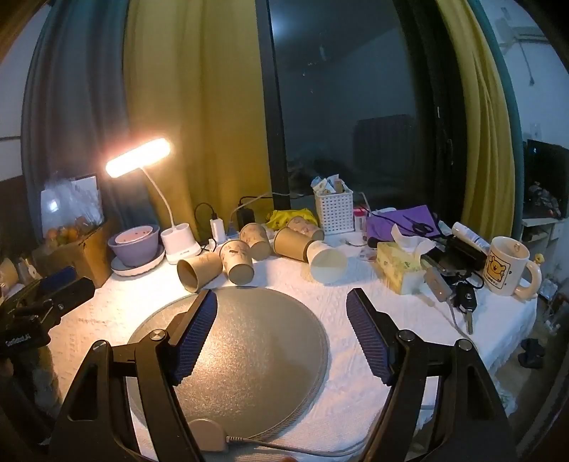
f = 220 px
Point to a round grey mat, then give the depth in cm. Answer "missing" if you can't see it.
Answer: column 245, row 351, 26.8 cm
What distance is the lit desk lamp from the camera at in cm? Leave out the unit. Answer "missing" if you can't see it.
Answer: 37.8
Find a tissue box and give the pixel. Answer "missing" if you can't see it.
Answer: column 399, row 265
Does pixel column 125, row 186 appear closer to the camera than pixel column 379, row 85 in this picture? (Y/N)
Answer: Y
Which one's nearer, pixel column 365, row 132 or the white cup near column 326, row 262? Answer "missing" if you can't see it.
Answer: white cup near column 326, row 262
